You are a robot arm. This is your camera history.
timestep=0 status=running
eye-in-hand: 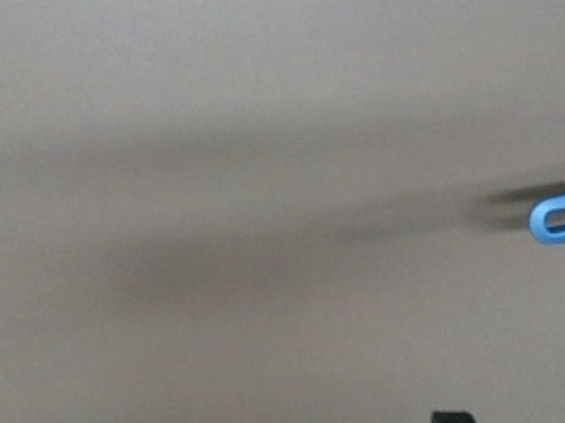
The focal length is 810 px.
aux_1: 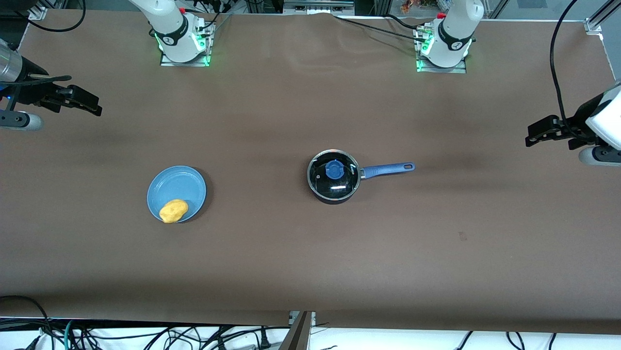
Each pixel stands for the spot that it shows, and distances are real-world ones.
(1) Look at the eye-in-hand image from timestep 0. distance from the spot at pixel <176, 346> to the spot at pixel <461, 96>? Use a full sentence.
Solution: The estimated distance from the spot at pixel <461, 96> to the spot at pixel <176, 346> is 10.9 in.
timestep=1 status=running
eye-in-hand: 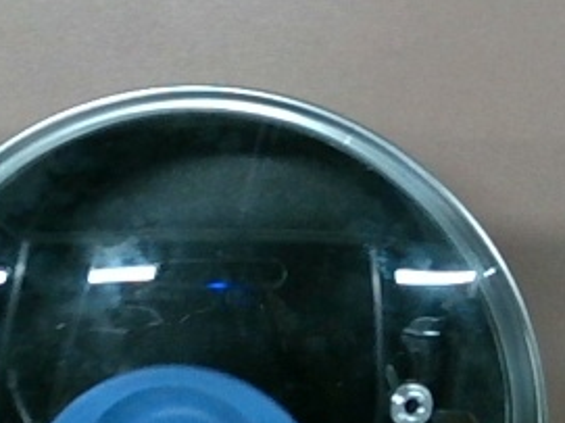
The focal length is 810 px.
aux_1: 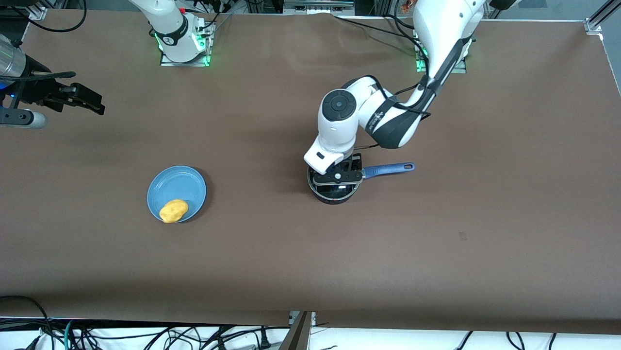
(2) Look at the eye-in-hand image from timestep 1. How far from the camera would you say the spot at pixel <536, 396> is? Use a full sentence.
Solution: The spot at pixel <536, 396> lies at roughly 8.4 in from the camera.
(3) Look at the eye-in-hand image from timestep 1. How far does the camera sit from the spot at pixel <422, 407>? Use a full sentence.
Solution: The spot at pixel <422, 407> is at a depth of 8.6 in.
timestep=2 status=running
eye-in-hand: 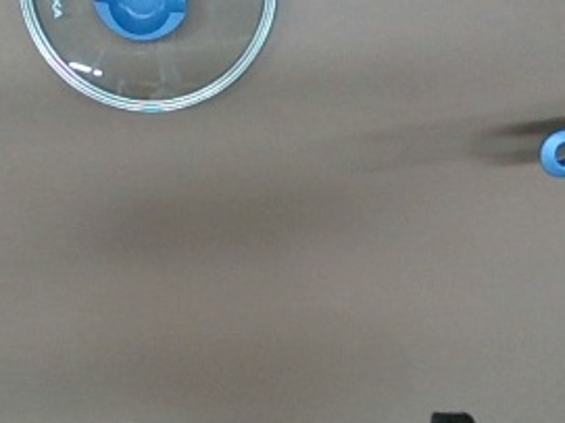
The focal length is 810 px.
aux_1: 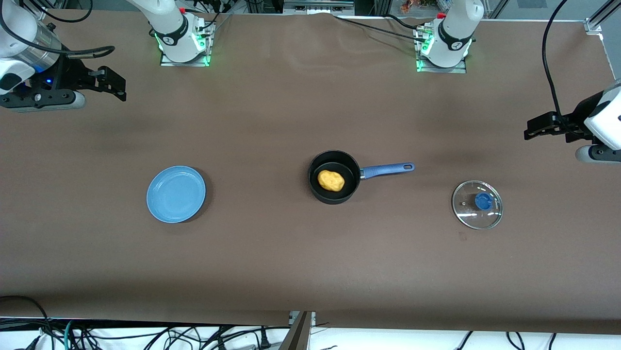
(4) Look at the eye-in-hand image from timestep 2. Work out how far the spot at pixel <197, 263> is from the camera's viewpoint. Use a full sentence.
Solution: The range from the camera to the spot at pixel <197, 263> is 23.4 in.
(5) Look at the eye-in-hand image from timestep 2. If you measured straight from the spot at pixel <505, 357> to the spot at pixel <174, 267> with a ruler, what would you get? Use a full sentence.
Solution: From the spot at pixel <505, 357> to the spot at pixel <174, 267> it is 10.3 in.
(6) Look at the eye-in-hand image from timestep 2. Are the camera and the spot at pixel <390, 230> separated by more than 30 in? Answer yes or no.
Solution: no
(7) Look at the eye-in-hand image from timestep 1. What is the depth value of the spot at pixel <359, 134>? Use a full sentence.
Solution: Measured from the camera, the spot at pixel <359, 134> is 8.2 in away.
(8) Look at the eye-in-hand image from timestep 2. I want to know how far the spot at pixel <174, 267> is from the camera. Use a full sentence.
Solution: From the lens, the spot at pixel <174, 267> is about 23.4 in away.
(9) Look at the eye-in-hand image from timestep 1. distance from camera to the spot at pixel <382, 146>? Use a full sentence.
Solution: The range from the camera to the spot at pixel <382, 146> is 8.2 in.
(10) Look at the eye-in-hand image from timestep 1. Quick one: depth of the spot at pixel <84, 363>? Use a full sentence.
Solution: The depth at the spot at pixel <84, 363> is 8.5 in.
